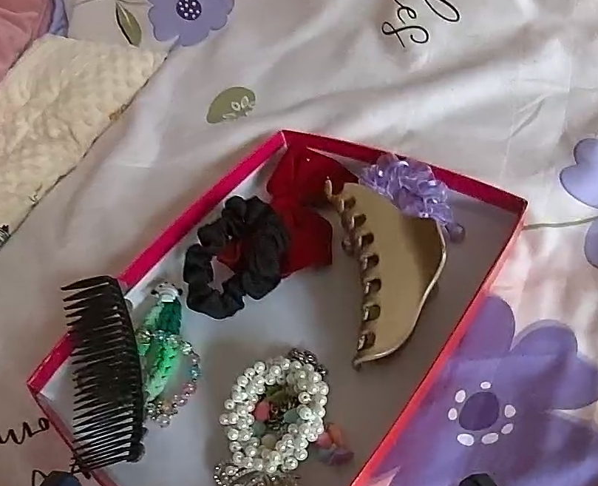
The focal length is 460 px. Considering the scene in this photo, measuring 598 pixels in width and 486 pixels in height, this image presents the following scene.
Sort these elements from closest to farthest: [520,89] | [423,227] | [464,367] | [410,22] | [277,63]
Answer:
[464,367]
[423,227]
[520,89]
[410,22]
[277,63]

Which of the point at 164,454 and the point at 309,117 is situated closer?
the point at 164,454

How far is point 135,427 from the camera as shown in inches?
8.74

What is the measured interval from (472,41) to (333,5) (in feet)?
0.485

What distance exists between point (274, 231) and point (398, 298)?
0.092 meters

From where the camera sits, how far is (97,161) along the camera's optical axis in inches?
18.52

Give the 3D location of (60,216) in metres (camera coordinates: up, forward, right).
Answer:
(0.037, 0.426, -0.243)

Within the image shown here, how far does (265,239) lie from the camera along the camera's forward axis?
0.288 meters

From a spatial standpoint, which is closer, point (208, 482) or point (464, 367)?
point (208, 482)

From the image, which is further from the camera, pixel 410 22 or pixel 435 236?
pixel 410 22

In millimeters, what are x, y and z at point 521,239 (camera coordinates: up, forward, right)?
(9, 295, 155)

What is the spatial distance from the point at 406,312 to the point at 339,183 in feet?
0.467

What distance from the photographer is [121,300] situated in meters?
0.276

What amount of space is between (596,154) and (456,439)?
0.827ft

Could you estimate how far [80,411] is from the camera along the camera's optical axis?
23.3cm

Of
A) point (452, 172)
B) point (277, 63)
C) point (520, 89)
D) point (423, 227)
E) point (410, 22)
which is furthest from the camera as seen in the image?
point (277, 63)

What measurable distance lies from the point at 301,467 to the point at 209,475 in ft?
0.168

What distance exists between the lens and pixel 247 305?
0.293 m

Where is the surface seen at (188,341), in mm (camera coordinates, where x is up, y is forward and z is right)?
(-62, 282, -71)

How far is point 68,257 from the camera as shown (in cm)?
37.3

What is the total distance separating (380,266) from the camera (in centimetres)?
24.9

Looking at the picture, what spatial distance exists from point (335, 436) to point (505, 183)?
22.0cm

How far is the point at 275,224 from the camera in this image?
0.980 feet
